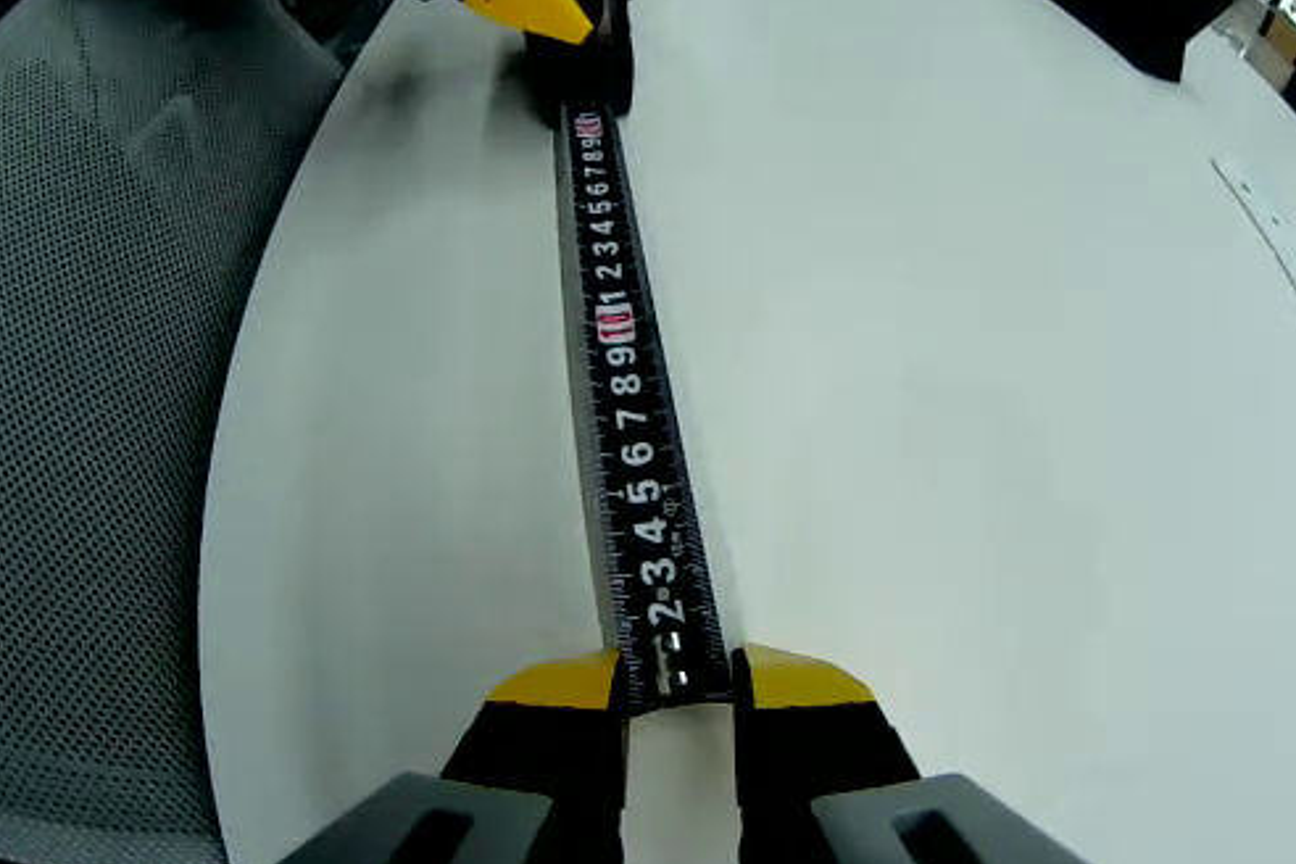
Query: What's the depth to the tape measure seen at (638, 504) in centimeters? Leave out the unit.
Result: 13.2
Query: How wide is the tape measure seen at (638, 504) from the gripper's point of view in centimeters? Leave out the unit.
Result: 2.5
